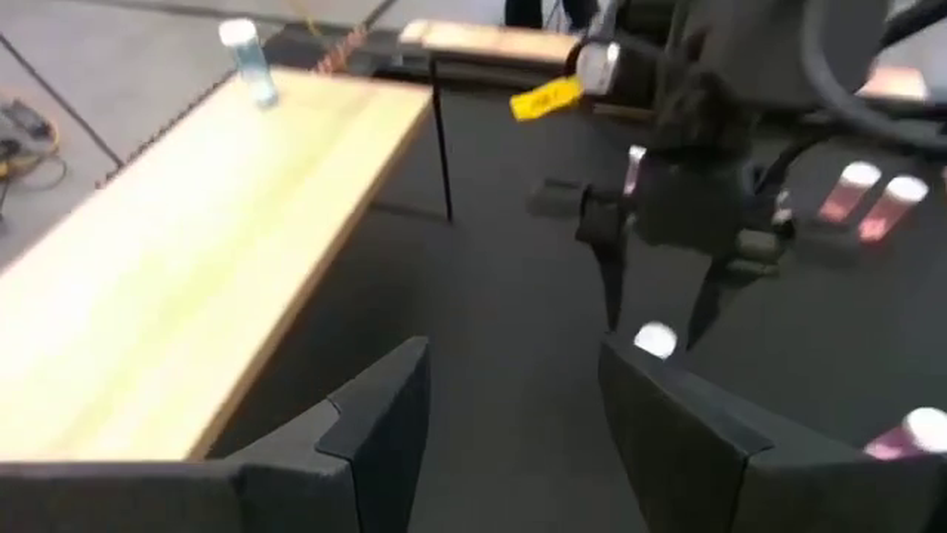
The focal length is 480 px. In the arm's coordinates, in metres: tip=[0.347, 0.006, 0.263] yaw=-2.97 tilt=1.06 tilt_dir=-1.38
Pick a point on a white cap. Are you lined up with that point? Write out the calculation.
White cap: at (238, 28)
Where the gripper would land if lowered vertically: (511, 507)
Error right in the image ≈ -0.202 m
Error up in the image ≈ 0.330 m
Image right, in the arm's axes = (cos(yaw), sin(yaw)) = (cos(-2.97), sin(-2.97)) = (-0.985, -0.171)
Image up, in the arm's axes = (-sin(yaw), cos(yaw)) = (0.171, -0.985)
Move = error right * image right + error up * image up = -0.202 * (-0.985, -0.171) + 0.330 * (0.171, -0.985) = (0.255, -0.291) m
Goal = tip + move = (0.347, 0.006) + (0.255, -0.291) = (0.602, -0.285) m
Length of the move = sqrt(0.255^2 + (-0.291)^2) = 0.387 m
Lined up (within 0.02 m)? 0.387 >= 0.02, so no
